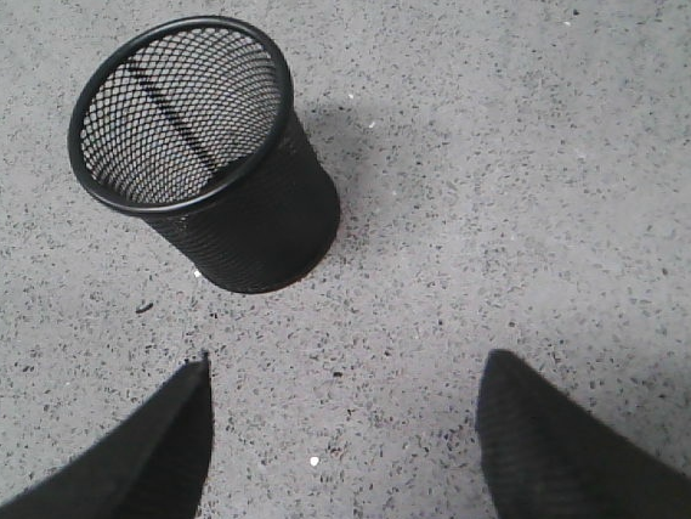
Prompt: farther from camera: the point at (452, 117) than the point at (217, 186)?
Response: yep

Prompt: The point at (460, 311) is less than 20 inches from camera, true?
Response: yep

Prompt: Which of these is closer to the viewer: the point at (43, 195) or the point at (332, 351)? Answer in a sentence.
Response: In the comparison between the point at (43, 195) and the point at (332, 351), the closer to the camera is the point at (332, 351).

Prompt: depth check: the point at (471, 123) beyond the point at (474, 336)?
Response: yep

